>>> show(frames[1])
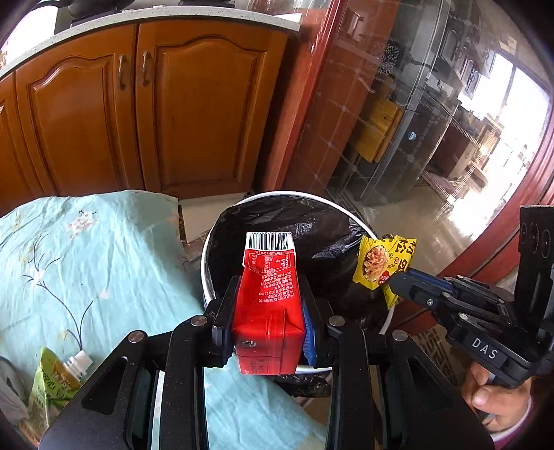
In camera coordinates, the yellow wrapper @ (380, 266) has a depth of 159 mm.
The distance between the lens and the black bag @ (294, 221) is 253 mm.
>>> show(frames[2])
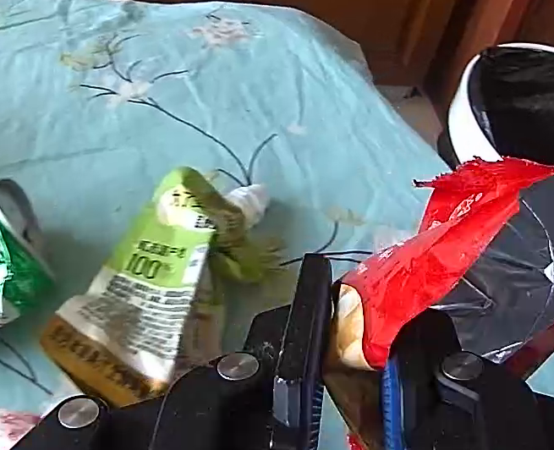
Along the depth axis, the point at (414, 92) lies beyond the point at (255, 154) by 817 mm.
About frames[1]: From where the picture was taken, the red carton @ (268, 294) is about 99 mm away.
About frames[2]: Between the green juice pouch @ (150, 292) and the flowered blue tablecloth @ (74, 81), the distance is 179 mm.
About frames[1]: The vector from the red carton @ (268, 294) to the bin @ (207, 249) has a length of 96 mm.
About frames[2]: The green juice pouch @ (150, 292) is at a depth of 215 mm.
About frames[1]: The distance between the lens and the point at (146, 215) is 239 mm.
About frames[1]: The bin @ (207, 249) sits 179 mm from the camera.
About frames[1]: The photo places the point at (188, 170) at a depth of 751 mm.
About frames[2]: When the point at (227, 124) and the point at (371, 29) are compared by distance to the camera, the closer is the point at (227, 124).
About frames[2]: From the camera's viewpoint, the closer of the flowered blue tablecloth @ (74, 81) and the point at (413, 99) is the flowered blue tablecloth @ (74, 81).
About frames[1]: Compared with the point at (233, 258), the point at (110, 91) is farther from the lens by 184 mm.
